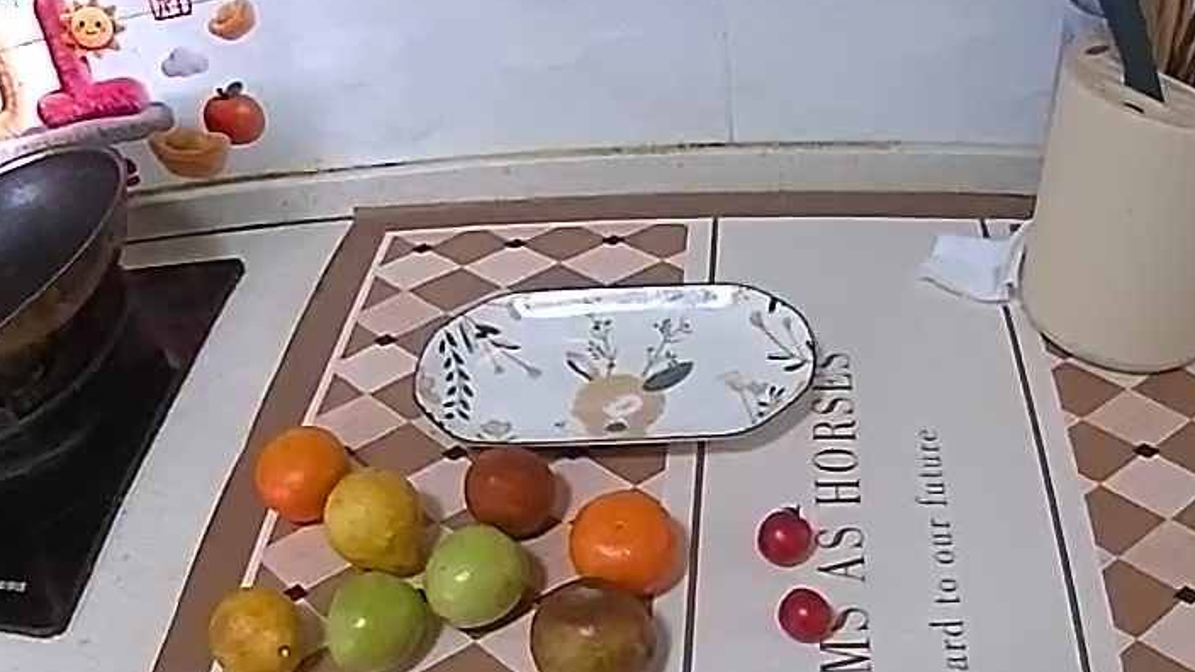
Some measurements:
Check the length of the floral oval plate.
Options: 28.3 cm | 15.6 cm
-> 28.3 cm
